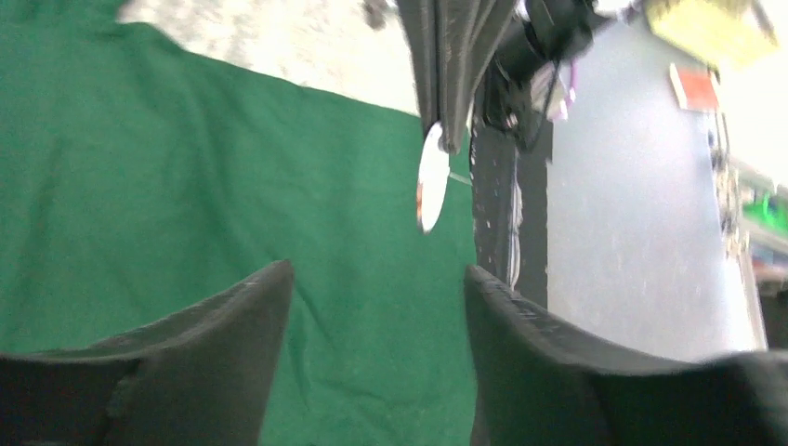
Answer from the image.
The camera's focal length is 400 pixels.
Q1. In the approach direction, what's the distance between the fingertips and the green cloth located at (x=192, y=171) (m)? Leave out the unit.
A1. 0.167

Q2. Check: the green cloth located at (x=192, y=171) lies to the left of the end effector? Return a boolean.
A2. true

